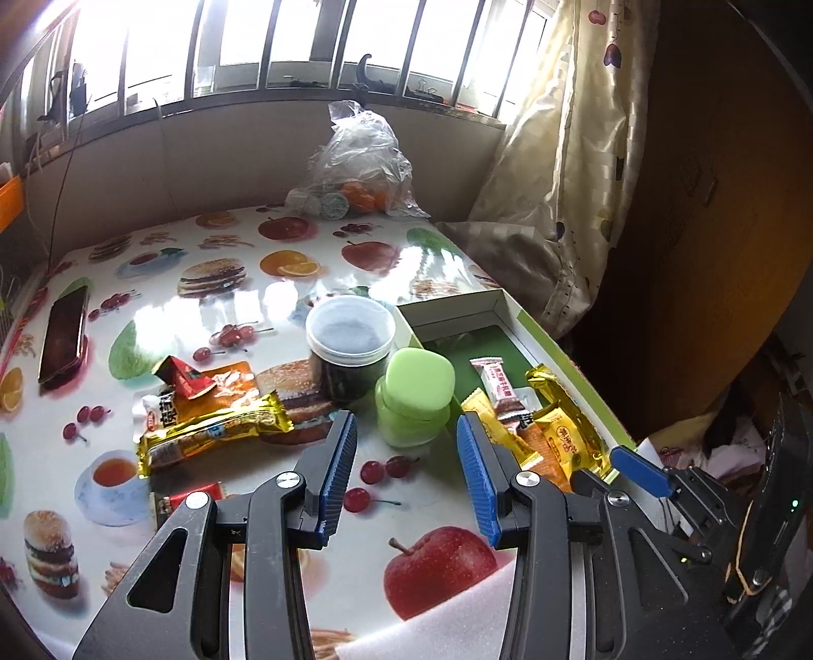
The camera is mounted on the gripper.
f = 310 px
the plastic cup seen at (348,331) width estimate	6.1 centimeters
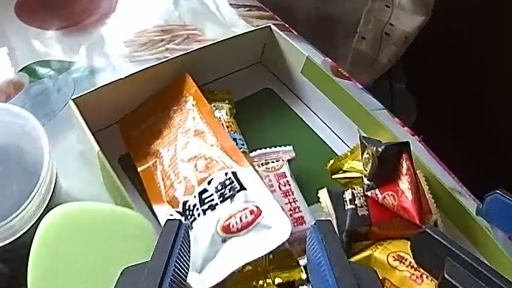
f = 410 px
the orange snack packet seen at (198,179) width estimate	5.4 centimeters
